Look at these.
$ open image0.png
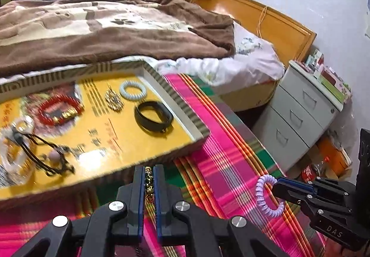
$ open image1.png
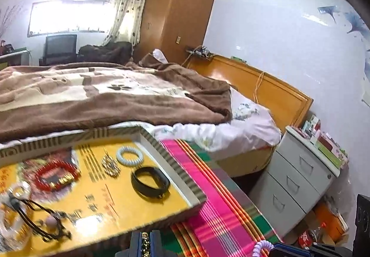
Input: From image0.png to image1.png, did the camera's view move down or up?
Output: up
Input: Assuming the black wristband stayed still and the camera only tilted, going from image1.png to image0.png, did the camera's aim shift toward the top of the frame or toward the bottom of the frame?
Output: toward the bottom of the frame
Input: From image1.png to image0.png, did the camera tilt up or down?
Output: down
